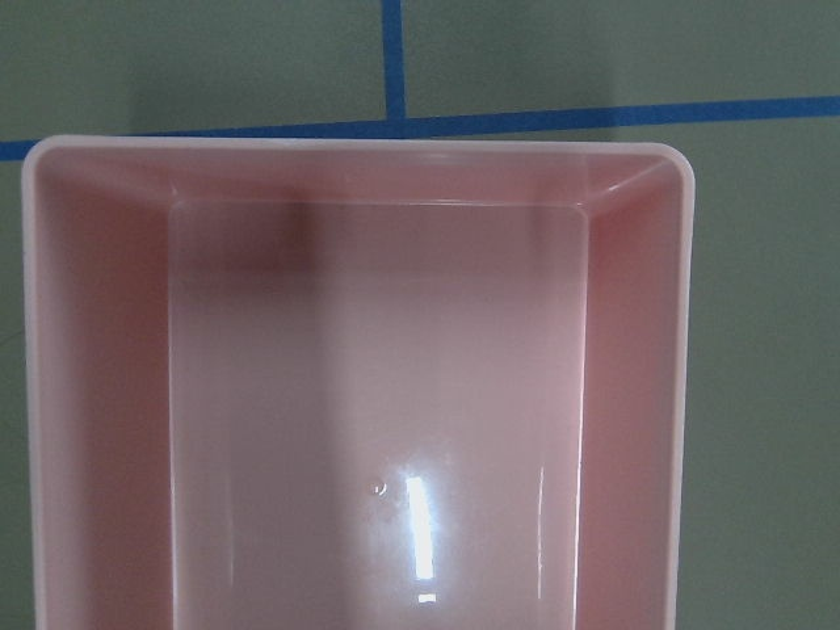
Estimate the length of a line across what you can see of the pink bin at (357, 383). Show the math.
Physical size ≈ 24.4 cm
Opposite edges: (29, 383), (683, 383)
Size in pixels = 683 − 29 = 654 px
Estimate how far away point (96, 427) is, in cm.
26.5
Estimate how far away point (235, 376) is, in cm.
32.5
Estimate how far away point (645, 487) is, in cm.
24.9
